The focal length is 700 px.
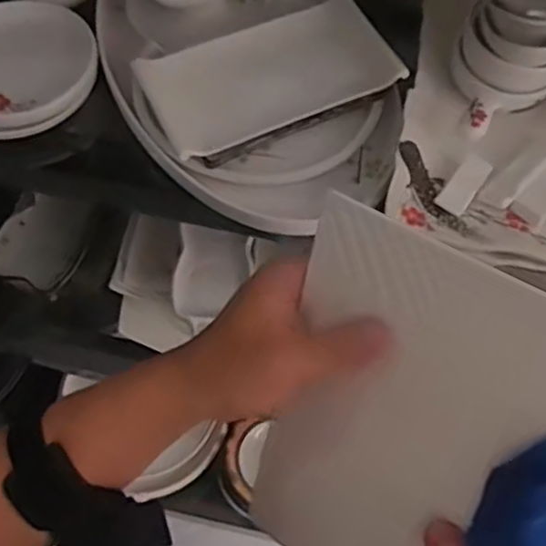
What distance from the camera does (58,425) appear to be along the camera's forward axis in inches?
15.38

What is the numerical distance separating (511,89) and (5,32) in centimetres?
52.4

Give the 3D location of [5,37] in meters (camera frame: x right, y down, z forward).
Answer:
(-0.282, -0.248, 0.735)

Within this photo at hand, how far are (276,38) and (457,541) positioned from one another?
0.571m

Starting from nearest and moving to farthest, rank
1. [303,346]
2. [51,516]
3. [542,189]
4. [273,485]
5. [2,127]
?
[303,346], [51,516], [273,485], [542,189], [2,127]

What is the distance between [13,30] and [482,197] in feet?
1.675

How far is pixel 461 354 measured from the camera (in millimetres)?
383

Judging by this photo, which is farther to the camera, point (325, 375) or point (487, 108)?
point (487, 108)

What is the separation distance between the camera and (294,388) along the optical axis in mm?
367

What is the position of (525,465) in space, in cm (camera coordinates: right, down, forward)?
(11.3, 8.6, 32.0)

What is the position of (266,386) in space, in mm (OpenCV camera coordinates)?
(-3, 57, 363)

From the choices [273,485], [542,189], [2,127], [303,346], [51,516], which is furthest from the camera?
[2,127]

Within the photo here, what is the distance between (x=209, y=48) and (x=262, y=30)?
0.065 m

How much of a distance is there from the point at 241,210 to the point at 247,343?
13.50 inches

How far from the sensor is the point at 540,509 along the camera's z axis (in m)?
0.315

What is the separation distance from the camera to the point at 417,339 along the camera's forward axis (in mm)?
386

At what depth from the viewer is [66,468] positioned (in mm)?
394

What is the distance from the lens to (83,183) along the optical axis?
3.368 ft

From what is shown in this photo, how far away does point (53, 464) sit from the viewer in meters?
0.392

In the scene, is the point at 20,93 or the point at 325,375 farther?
the point at 20,93

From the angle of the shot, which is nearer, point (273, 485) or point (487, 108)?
point (273, 485)

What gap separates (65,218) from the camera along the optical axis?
1.029 m
